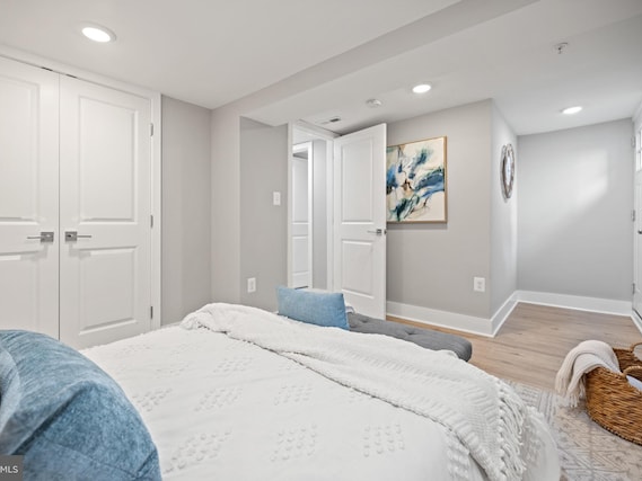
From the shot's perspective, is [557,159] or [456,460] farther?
[557,159]

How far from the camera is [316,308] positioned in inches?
69.7

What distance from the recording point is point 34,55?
2.21 metres

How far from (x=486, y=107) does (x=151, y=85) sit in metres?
3.06

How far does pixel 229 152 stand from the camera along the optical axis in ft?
10.3

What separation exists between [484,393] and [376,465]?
0.50 meters

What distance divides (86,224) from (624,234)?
5699 millimetres

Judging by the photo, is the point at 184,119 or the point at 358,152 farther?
the point at 358,152

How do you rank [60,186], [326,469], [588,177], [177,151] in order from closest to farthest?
[326,469]
[60,186]
[177,151]
[588,177]

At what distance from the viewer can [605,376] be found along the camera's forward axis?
6.14 ft

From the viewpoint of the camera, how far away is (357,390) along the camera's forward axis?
40.8 inches

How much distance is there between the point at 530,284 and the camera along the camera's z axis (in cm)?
488

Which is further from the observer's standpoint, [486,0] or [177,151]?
[177,151]

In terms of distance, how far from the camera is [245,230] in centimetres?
310

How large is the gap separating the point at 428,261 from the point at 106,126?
3315mm

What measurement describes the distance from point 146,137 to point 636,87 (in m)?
4.34

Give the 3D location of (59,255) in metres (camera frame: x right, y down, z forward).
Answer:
(-1.89, 0.11, 2.35)

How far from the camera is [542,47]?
2360 mm

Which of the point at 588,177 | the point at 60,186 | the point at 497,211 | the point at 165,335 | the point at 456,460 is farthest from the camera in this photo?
the point at 588,177

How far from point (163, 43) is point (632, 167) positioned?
5104 mm

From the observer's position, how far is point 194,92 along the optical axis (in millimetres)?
2885

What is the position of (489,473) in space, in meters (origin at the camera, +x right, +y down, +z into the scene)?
(0.42, 0.59, 0.88)

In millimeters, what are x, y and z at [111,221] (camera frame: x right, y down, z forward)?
(-1676, -152, 2613)
